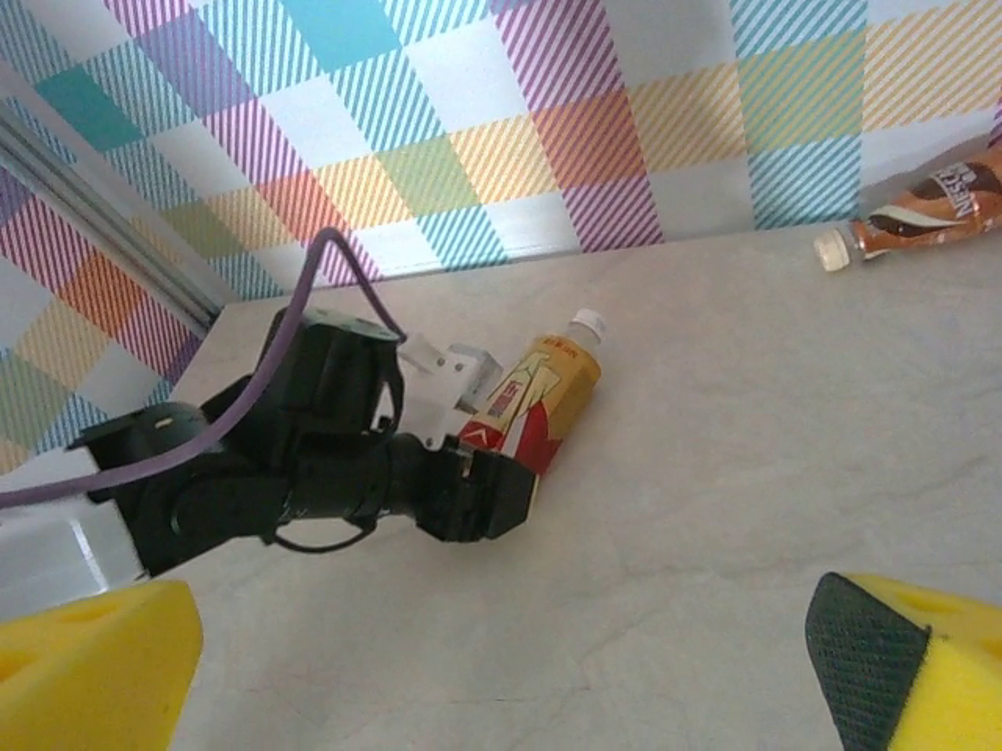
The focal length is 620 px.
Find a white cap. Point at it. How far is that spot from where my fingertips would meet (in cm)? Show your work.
Where the fingertips would meet: at (503, 609), depth ≈ 9.3 cm
White cap: at (830, 243), depth ≈ 50.2 cm
Ahead = object depth - fingertip depth = 50.2 - 9.3 = 40.9 cm
Right of the fingertips ≈ 27.5 cm
Down from the fingertips ≈ -14.6 cm
Total distance = √(ahead² + right² + down²) = √(40.9² + 27.5² + (-14.6)²) = 51.4 cm
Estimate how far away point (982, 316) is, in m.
0.45
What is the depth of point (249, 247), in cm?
80.1
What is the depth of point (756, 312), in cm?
52.9
